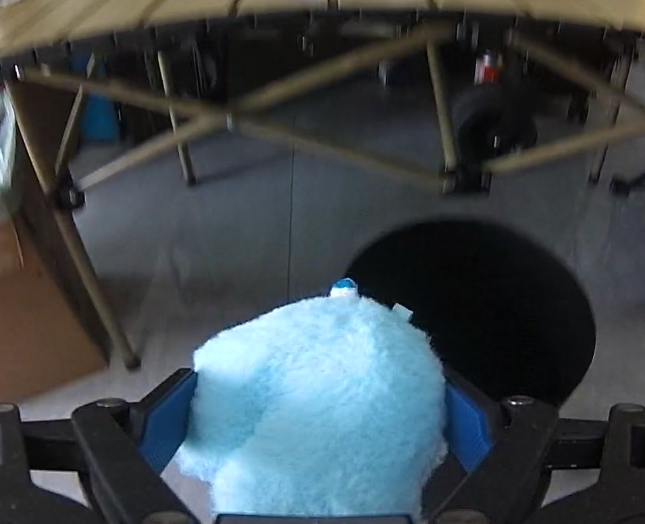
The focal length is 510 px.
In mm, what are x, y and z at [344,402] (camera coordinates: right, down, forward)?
(5, 33, 116)

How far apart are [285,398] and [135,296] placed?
726 mm

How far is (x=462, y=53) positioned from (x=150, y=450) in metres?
1.342

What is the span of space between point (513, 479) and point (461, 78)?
52.63 inches

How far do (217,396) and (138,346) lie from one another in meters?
0.644

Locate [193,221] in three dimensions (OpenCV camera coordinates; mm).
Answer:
(-237, -74, 906)

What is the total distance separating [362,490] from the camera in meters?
0.106

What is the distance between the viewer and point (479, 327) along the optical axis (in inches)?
21.49

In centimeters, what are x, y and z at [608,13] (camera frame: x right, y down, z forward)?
(19.4, -16.8, 27.1)

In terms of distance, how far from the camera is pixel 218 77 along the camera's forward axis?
2.881 feet

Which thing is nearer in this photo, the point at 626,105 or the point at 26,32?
the point at 26,32

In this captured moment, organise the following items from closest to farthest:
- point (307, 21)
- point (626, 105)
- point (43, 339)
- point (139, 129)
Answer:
point (307, 21) < point (626, 105) < point (43, 339) < point (139, 129)

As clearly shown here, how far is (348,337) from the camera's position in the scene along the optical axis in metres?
0.130

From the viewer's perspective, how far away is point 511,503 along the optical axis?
64 mm

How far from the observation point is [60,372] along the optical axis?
2.105ft

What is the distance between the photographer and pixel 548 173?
3.160ft

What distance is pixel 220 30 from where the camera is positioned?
271mm

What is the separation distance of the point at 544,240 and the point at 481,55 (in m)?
0.451

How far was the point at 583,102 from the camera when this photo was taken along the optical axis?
3.490 ft

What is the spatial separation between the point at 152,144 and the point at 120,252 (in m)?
0.480

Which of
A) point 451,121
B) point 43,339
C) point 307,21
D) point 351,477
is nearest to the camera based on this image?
point 351,477

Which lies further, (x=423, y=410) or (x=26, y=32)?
(x=26, y=32)
